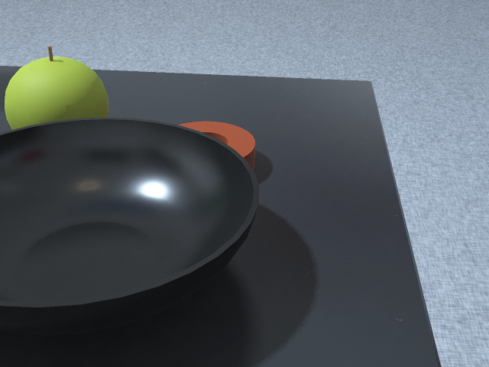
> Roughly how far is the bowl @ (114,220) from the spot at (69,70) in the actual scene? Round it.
I get 5 inches.
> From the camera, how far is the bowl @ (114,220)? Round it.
Approximately 15 inches.
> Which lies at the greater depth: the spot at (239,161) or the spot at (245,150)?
The spot at (245,150).
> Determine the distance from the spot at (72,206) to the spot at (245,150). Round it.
5 inches
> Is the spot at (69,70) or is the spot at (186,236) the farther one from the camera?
The spot at (69,70) is the farther one.
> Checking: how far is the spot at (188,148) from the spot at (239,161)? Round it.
Just about 2 inches.
